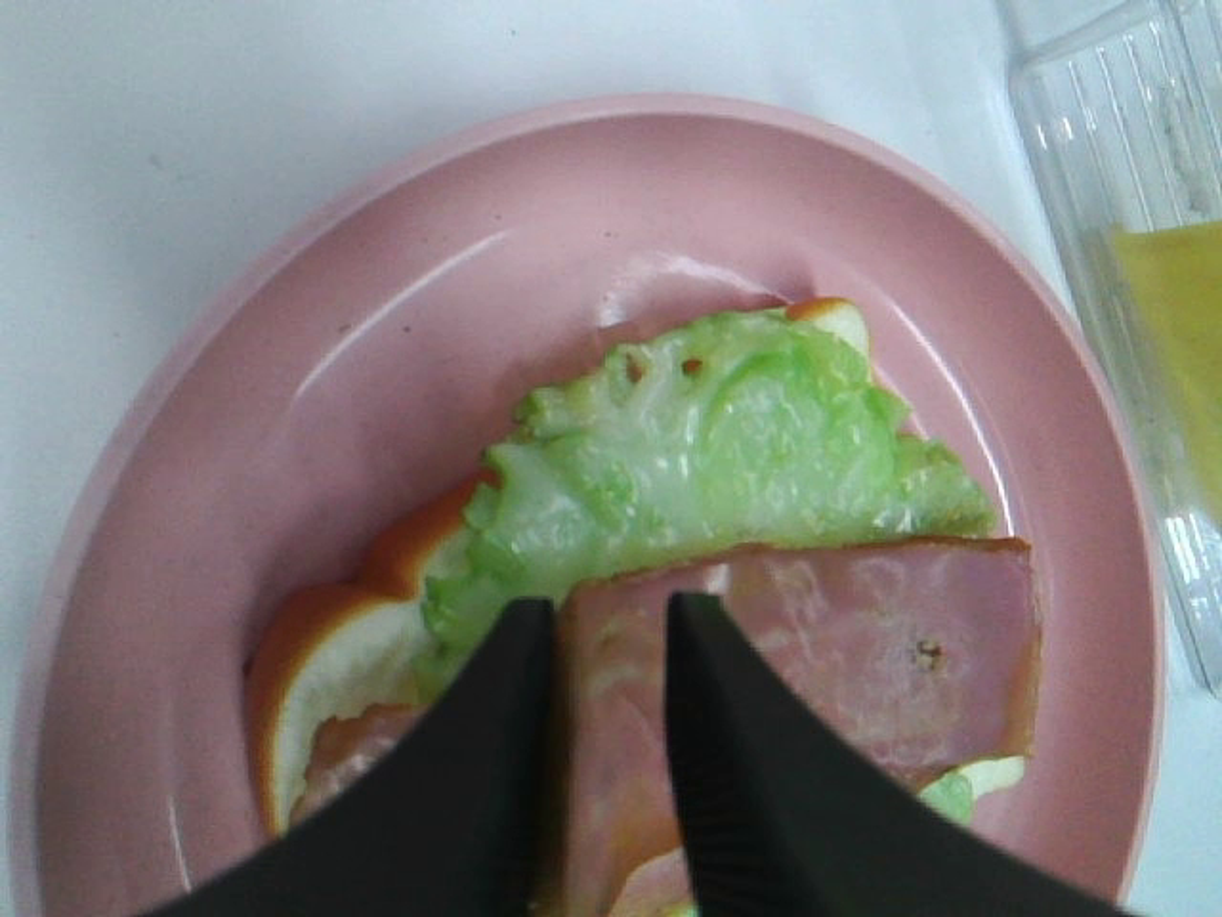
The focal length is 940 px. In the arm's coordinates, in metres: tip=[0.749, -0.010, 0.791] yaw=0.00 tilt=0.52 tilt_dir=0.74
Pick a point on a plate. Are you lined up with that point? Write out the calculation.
Plate: pixel (340, 386)
Where the gripper would land: (597, 658)
Gap right in the picture ≈ -0.026 m
Gap up in the picture ≈ 0.035 m
Picture right, in the arm's axes = (cos(yaw), sin(yaw)) = (cos(0.00), sin(0.00)) = (1.000, 0.000)
Picture up, in the arm's axes = (-sin(yaw), cos(yaw)) = (0.000, 1.000)
Move = gap right * picture right + gap up * picture up = -0.026 * (1.000, 0.000) + 0.035 * (0.000, 1.000) = (-0.026, 0.035) m
Target = tip + move = (0.749, -0.010) + (-0.026, 0.035) = (0.723, 0.025) m
Length of the move = sqrt((-0.026)^2 + 0.035^2) = 0.044 m
Lined up (within 0.02 m)? 0.044 >= 0.02, so no
